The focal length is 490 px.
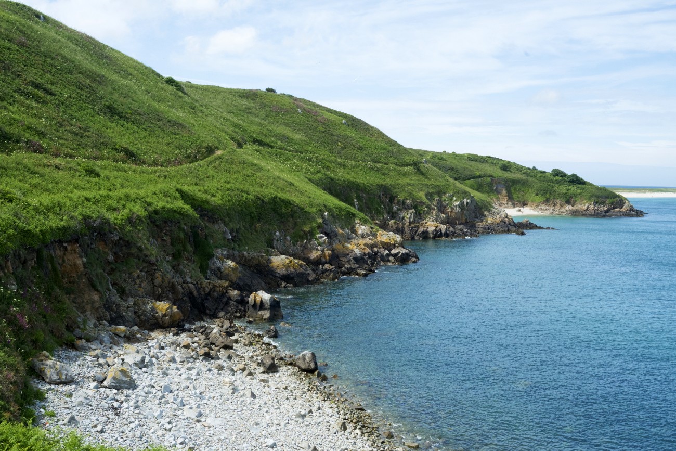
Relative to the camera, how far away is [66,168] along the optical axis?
176ft

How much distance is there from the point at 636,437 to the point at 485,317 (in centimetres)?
2448

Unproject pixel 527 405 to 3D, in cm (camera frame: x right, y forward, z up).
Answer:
(1255, 3266, -1192)

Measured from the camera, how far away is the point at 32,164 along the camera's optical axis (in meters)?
49.9

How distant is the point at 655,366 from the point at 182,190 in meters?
52.5

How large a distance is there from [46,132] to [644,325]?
7381 centimetres

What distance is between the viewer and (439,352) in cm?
4244

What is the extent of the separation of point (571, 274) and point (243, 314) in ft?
181

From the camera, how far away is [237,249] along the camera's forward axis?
6203 centimetres

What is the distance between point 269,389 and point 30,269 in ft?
60.9

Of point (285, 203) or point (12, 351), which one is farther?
point (285, 203)

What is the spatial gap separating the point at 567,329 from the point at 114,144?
64.1m

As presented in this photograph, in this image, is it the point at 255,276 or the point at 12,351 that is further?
the point at 255,276

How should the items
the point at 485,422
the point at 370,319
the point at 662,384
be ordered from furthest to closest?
the point at 370,319, the point at 662,384, the point at 485,422

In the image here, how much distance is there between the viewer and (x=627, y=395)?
34188mm

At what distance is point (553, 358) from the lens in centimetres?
4100

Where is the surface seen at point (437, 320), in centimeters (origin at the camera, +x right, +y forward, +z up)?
(1049, 5194, -997)

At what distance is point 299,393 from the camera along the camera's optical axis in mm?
33625

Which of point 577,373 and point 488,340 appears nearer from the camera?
point 577,373

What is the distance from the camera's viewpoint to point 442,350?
43.0 m

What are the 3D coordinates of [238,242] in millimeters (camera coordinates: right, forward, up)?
(-12706, 63250, -2201)

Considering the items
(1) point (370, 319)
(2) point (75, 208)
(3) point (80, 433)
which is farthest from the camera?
(1) point (370, 319)

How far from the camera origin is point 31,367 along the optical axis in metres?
27.8
